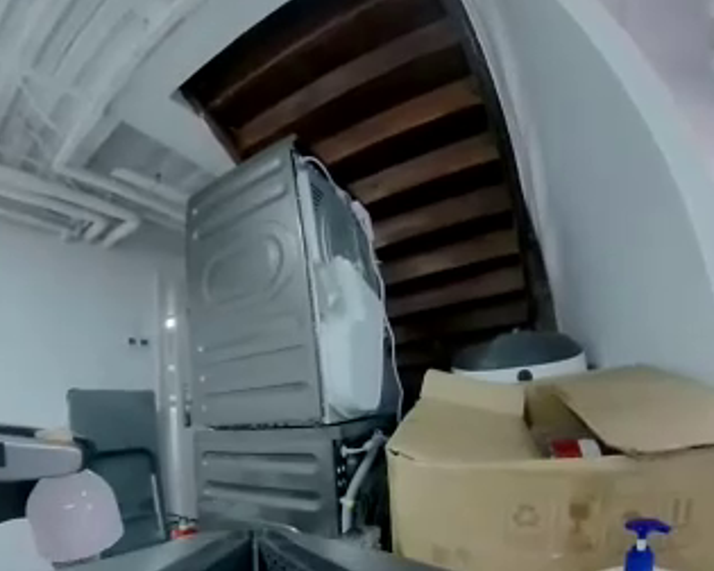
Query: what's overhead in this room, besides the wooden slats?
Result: a white ceiling with exposed pipes
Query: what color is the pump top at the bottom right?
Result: blue
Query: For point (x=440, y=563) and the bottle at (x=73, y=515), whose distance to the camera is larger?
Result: It's point (x=440, y=563).
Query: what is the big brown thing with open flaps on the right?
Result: a cardboard box
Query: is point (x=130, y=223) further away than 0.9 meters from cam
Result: yes
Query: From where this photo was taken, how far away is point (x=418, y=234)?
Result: Close to 1.91 meters.
